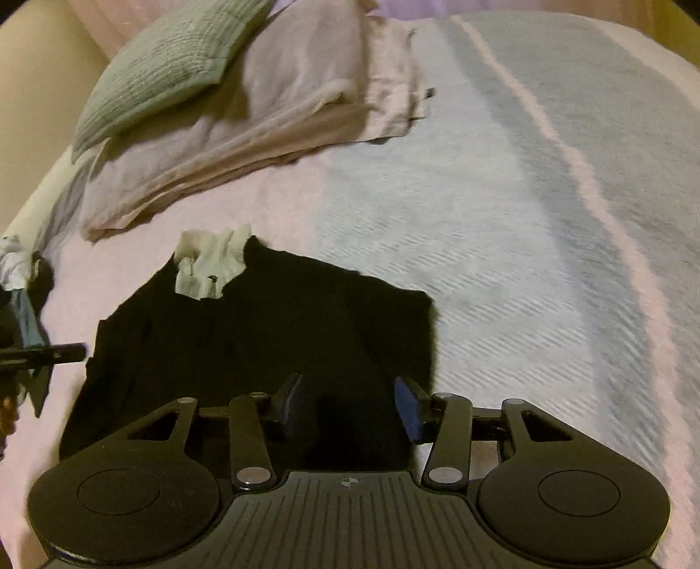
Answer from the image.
Q: Q: distance between point 450,472 and point 252,129?
[A] 12.6 cm [B] 29.1 cm [C] 19.1 cm [D] 44.4 cm
A: D
Q: How much farther into the scene does point 501,282 lie than point 614,353?
[A] 10.1 cm [B] 6.0 cm
A: B
Q: Is point 477,75 farther from the camera than point 587,251, or is it the other way around?
[A] point 477,75 [B] point 587,251
A: A
Q: Please report the distance between the lens and point 234,57.
[A] 277.2 cm [B] 140.5 cm [C] 36.1 cm [D] 71.2 cm
A: C
